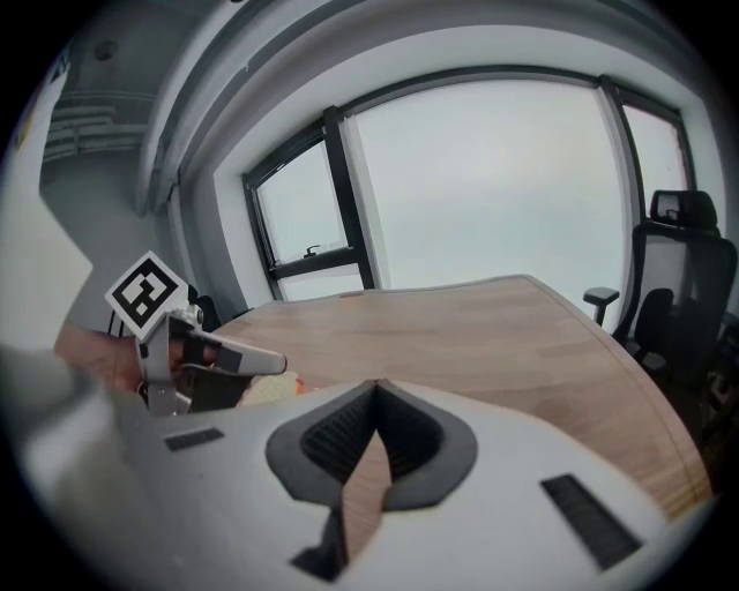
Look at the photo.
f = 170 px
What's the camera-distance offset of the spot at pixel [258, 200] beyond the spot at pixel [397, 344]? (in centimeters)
87.1 cm
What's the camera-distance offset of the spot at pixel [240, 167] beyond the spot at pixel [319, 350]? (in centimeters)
63.4 cm
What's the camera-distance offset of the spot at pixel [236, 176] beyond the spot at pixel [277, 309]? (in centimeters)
25.3 cm
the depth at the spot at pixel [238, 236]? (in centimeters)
112.9 cm
